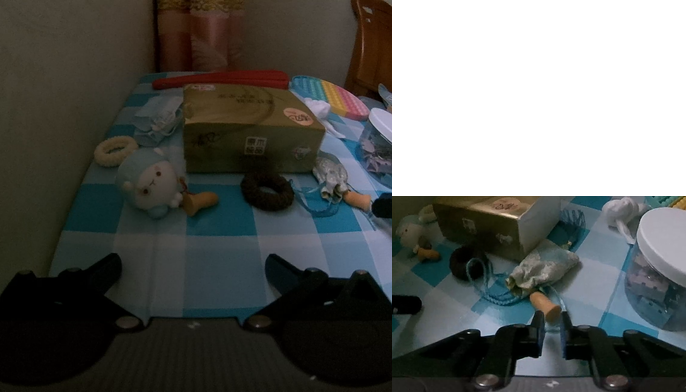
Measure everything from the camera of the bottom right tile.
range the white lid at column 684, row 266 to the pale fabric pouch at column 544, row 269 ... 125 millimetres
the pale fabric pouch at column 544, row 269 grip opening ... 38 millimetres
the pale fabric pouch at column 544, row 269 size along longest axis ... 72 millimetres
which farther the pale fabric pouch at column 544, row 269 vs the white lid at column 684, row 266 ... the pale fabric pouch
